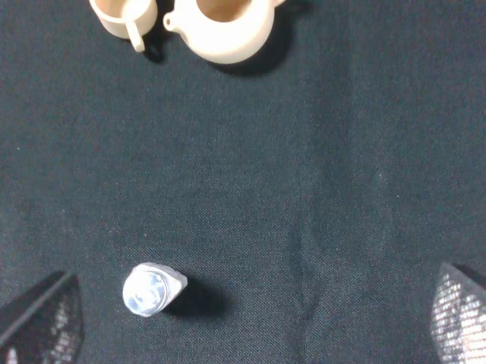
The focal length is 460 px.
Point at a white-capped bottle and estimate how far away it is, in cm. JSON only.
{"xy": [151, 288], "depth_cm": 33.1}
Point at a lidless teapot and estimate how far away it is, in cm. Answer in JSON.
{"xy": [225, 26], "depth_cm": 38.8}
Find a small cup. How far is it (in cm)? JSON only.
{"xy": [125, 15], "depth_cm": 44.4}
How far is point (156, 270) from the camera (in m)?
0.352
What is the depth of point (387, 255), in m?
0.427
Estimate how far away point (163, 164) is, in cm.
43.0
